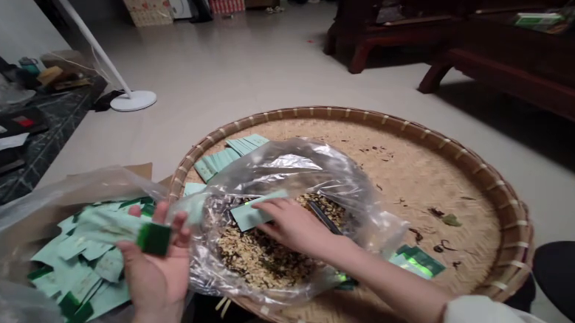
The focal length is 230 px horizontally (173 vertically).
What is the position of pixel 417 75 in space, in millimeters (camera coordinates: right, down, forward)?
(942, -858, 1904)

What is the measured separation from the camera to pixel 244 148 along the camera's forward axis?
63.6 centimetres

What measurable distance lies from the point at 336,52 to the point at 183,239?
243.7 cm

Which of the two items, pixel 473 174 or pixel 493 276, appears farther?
pixel 473 174

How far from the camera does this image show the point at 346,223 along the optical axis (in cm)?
43.7

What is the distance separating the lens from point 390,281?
0.293m

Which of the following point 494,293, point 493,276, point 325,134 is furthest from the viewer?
point 325,134

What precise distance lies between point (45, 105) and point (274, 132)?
1860 mm

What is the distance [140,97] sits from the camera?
157.1 centimetres

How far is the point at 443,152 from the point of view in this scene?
2.059 ft

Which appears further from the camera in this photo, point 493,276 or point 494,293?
point 493,276

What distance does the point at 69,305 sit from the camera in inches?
14.66

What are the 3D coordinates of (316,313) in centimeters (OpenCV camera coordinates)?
(3.9, 30.7, 37.1)

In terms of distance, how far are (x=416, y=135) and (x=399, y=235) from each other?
41.5 centimetres

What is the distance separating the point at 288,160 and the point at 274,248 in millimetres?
201

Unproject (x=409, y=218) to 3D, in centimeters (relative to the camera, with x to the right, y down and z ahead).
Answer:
(23.6, 15.0, 51.6)

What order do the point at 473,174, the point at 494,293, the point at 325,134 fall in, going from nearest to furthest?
1. the point at 494,293
2. the point at 473,174
3. the point at 325,134

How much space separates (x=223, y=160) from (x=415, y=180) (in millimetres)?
464

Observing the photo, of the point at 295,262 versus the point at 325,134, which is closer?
the point at 295,262

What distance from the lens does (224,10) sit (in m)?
3.711

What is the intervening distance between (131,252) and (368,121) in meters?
0.701

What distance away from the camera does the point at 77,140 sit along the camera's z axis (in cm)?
128.1

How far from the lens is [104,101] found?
4.981 ft
